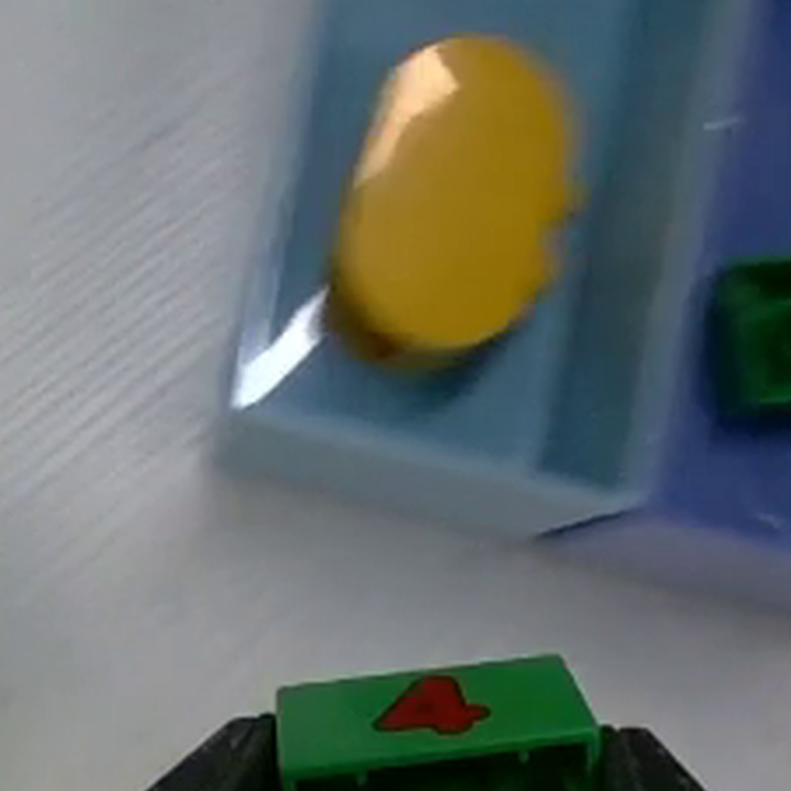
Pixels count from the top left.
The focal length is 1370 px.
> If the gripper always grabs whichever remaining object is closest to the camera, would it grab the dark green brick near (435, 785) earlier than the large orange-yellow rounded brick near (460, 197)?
yes
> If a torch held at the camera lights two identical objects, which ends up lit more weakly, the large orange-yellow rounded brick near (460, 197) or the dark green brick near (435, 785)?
the large orange-yellow rounded brick
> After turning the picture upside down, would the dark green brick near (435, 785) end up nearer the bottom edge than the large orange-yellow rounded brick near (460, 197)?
no
